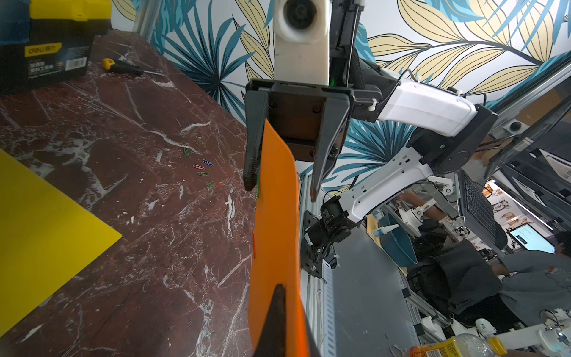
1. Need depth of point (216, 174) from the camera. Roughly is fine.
498 millimetres
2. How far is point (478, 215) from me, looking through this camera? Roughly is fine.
655 millimetres
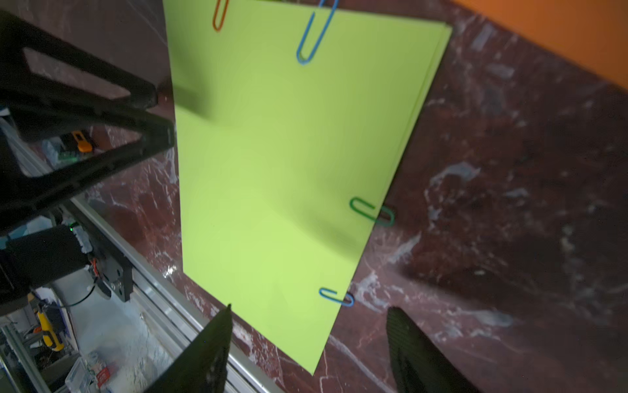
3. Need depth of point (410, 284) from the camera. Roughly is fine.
111 millimetres
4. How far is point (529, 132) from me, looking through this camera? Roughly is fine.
75 millimetres
